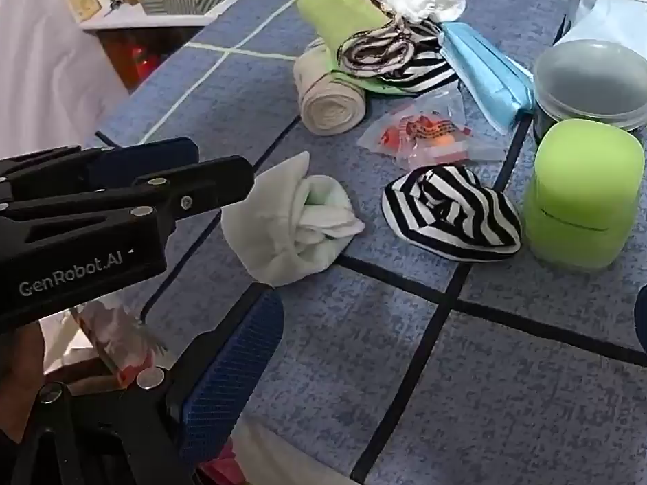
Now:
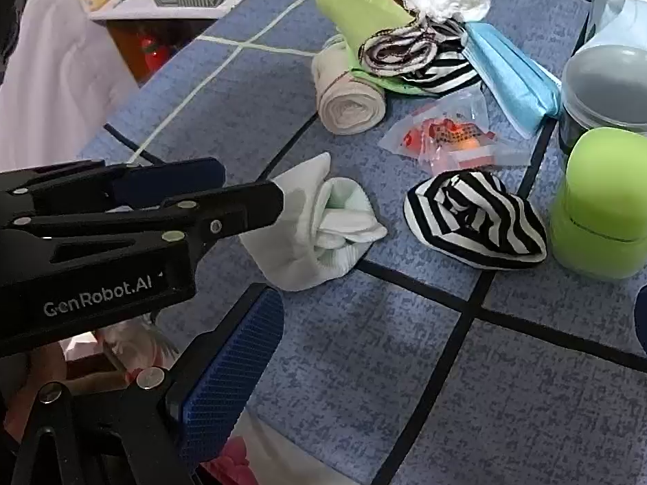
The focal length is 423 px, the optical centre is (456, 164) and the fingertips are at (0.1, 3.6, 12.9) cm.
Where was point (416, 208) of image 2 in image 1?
[393, 203]
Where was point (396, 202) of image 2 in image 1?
[375, 199]
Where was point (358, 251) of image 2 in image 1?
[337, 246]
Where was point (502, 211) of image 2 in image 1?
[475, 203]
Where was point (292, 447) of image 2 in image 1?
[275, 438]
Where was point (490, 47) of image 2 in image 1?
[465, 46]
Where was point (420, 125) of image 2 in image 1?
[398, 123]
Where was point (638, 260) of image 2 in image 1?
[611, 250]
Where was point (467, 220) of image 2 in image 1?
[442, 214]
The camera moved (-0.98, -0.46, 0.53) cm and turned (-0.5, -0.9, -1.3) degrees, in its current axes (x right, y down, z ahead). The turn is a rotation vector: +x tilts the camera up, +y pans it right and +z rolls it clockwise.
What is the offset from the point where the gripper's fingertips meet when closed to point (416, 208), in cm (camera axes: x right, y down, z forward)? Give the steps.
Same point in image 1: (393, 203)
Lens distortion: small
Corrected for the turn = (393, 203) rotated by (0.5, 0.9, 1.3) degrees = (399, 198)
Parallax in x = 399 − 416 = -17 px
Pixels from centre = 399 − 456 = -57 px
Depth = (focal length × move right − pixels from centre × move ahead) / parallax = (423 × (-0.98) − (-57) × 0.53) / (-17) = (-414.54 − (-30.21)) / (-17) = -384.33 / (-17) = 22.6 cm
Right of the camera = (x − centre x) × depth / focal length = (416 − 456) × 22.6 / 423 = -2.1 cm
Down from the camera = (y − centre y) × depth / focal length = (208 − 164) × 22.6 / 423 = 2.4 cm
From the fingertips = (right, down, depth) − fingertips = (-2.1, 2.4, 22.6) − (0.1, 3.6, 12.9) = (-2.2, -1.2, 9.7) cm
Would the fingertips close on that exact spot? no
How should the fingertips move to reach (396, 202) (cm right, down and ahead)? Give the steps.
Same point in image 1: (375, 199)
Lens distortion: small
Corrected for the turn = (375, 199) rotated by (0.5, 0.9, 1.3) degrees = (381, 193)
Parallax in x = 381 − 396 = -15 px
Pixels from centre = 381 − 456 = -75 px
Depth = (focal length × move right − pixels from centre × move ahead) / parallax = (423 × (-0.98) − (-75) × 0.53) / (-15) = (-414.54 − (-39.75)) / (-15) = -374.79 / (-15) = 25.0 cm
Right of the camera = (x − centre x) × depth / focal length = (396 − 456) × 25.0 / 423 = -3.5 cm
Down from the camera = (y − centre y) × depth / focal length = (202 − 164) × 25.0 / 423 = 2.2 cm
From the fingertips = (right, down, depth) − fingertips = (-3.5, 2.2, 25.0) − (0.1, 3.6, 12.9) = (-3.6, -1.4, 12.1) cm
Would the fingertips close on that exact spot? no
